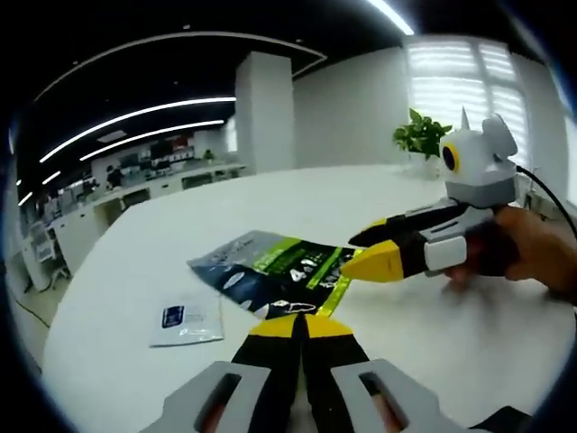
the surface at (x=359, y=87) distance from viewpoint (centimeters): 218
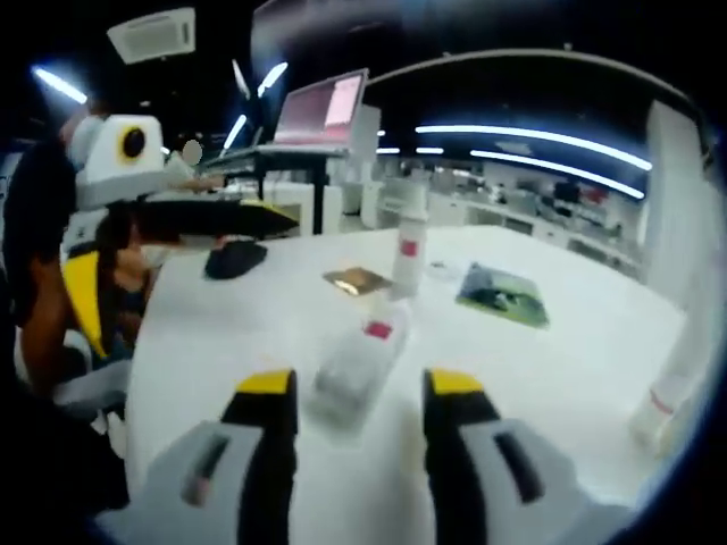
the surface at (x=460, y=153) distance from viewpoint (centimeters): 442
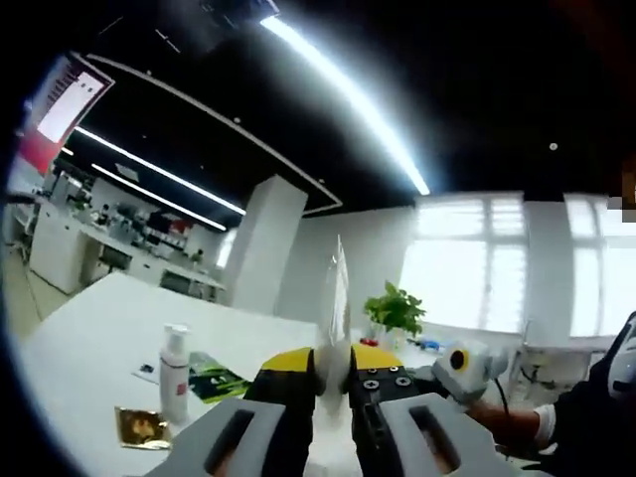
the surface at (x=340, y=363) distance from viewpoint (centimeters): 9
